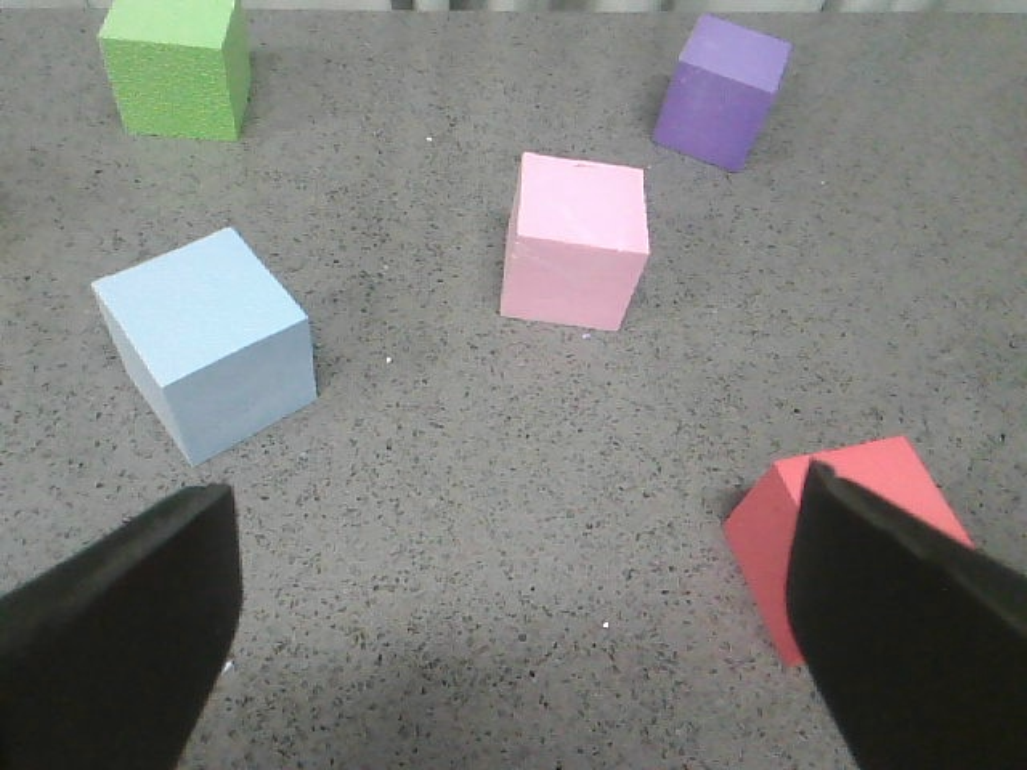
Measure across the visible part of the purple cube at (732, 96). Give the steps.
True size ≈ 5.9 cm
Edges: (673, 75), (768, 110)
Size in pixels = sqrt((768 - 673)^2 + (110 - 75)^2) = 101 px
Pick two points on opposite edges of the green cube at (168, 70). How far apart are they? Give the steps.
True size ≈ 8.0 cm
Edges: (106, 70), (251, 70)
Size in pixels = 251 - 106 = 145 px
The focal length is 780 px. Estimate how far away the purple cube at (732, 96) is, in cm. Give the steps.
Distance = focal length * true size / size in pixels = 780 * 5.9 / 101 = 45.6 cm
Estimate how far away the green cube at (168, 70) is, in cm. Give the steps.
Distance = focal length * true size / size in pixels = 780 * 8.0 / 145 = 43.0 cm
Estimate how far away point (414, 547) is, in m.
0.324
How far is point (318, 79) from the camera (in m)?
0.501
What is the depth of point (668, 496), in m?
0.355
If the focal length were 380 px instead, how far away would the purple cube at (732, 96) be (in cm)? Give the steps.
Distance = focal length * true size / size in pixels = 380 * 5.9 / 101 = 22.2 cm
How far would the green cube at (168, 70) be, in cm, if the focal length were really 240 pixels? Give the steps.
Distance = focal length * true size / size in pixels = 240 * 8.0 / 145 = 13.2 cm
